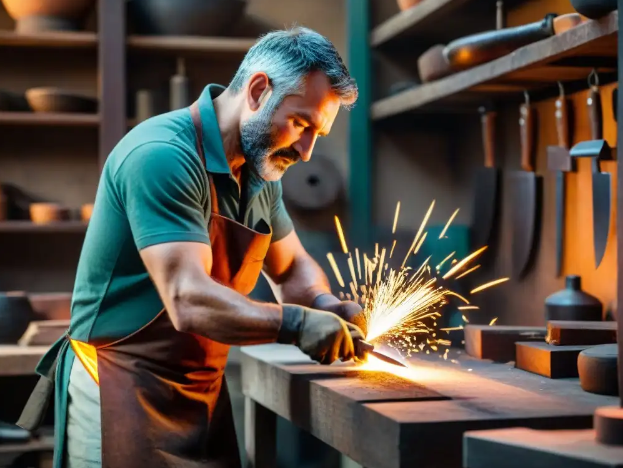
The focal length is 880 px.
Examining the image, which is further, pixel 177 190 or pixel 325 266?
pixel 325 266

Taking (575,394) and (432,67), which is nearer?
(575,394)

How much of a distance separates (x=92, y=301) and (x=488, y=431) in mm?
987

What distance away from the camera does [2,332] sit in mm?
3666

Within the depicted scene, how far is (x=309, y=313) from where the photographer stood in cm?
194

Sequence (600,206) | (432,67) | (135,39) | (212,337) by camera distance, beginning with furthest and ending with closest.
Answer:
(135,39)
(432,67)
(600,206)
(212,337)

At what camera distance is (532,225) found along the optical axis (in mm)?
3146

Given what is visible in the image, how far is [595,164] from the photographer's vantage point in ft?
8.52

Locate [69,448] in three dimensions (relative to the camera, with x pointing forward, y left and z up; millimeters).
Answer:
(2158, 594, -524)

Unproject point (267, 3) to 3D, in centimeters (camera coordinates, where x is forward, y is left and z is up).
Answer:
(433, 21, 113)

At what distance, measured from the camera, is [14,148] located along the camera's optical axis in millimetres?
4206

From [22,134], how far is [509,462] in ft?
10.9

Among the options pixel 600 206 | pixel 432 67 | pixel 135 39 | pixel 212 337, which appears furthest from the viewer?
pixel 135 39

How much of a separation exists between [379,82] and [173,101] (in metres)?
0.96

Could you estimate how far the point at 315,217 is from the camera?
418 centimetres

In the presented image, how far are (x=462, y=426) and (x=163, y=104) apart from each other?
9.50ft

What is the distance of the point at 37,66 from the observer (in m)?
4.23

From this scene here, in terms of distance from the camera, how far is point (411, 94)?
349 cm

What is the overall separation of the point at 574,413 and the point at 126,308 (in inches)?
40.2

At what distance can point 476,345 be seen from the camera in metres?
2.68

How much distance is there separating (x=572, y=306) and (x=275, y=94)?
4.05 ft

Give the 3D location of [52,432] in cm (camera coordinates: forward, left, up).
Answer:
(375, 110, -84)

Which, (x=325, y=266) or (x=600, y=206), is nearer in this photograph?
(x=600, y=206)
